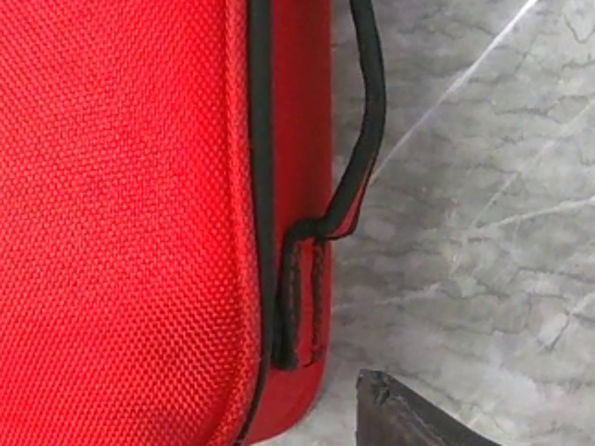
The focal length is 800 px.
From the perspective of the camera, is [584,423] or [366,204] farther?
[366,204]

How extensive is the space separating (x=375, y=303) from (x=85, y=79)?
0.129m

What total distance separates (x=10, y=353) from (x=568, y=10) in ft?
0.641

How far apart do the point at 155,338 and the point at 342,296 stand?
0.360 feet

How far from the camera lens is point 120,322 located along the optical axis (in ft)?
0.568

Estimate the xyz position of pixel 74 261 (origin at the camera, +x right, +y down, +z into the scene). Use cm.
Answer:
(-5.1, 0.9, 17.7)

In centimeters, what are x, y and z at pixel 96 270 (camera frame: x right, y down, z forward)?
(-4.6, 1.1, 17.6)

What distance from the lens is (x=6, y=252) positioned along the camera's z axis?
18.2 cm

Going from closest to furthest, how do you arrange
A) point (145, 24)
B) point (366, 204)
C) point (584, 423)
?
point (145, 24) < point (584, 423) < point (366, 204)

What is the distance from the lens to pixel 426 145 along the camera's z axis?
269 millimetres

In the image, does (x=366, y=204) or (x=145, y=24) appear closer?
(x=145, y=24)

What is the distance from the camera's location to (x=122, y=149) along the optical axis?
176mm

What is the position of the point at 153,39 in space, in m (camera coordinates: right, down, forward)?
(-0.032, -0.040, 0.177)

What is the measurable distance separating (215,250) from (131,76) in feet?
0.144

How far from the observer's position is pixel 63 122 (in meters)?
0.181

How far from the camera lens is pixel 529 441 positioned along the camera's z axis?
0.828 ft

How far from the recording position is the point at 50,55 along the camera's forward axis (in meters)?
0.183

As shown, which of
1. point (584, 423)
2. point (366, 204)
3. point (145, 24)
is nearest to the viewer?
point (145, 24)

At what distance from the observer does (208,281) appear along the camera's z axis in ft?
0.555

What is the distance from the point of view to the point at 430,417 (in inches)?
4.56

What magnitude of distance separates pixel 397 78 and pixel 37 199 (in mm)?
137

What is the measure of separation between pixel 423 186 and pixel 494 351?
5.7 centimetres
